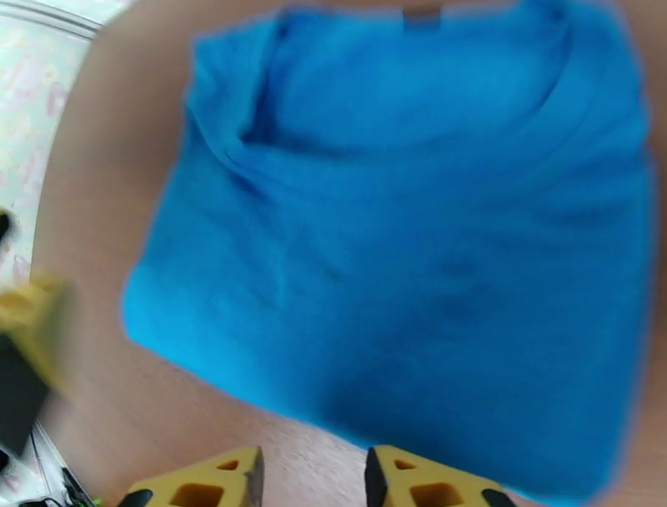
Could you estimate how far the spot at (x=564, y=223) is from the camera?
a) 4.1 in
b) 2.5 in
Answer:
a
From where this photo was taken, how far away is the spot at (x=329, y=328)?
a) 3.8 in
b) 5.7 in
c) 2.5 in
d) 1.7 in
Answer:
b
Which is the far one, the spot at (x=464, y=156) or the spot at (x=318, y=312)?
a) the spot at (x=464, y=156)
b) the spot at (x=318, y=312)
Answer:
b
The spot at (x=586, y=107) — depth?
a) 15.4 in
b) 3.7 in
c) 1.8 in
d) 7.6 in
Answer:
b
